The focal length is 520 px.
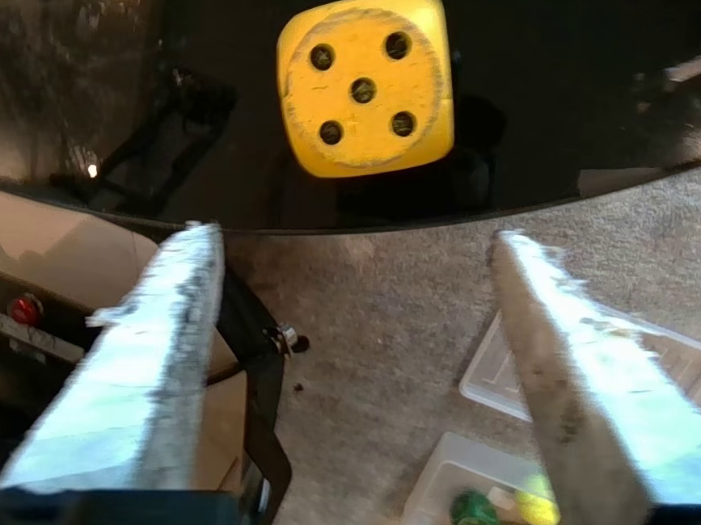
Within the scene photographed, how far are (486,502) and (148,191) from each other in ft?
2.380

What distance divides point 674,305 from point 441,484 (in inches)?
15.66

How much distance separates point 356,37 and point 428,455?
0.717m

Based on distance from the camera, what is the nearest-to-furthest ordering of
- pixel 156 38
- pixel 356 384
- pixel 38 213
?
pixel 156 38 → pixel 38 213 → pixel 356 384

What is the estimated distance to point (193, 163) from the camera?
213 millimetres

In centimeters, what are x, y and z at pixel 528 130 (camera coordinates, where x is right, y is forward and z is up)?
(5.5, 16.8, 4.1)

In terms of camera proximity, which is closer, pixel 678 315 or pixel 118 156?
pixel 118 156

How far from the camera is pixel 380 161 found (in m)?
0.172

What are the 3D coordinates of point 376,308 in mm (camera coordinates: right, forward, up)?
(32, 709, -64)

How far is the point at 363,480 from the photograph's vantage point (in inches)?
31.48

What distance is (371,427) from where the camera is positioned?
2.519ft

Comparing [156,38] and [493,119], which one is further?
[156,38]

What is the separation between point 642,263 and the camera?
2.128 feet

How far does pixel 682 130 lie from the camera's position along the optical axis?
6.44 inches

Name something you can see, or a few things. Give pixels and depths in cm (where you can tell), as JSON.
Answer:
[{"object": "ribbed clear lid", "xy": [503, 368]}, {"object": "dark green die", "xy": [474, 513], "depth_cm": 73.4}]

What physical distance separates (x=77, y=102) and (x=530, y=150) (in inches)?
6.89

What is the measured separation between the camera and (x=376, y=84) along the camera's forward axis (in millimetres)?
161

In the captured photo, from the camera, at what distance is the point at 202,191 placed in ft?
0.707
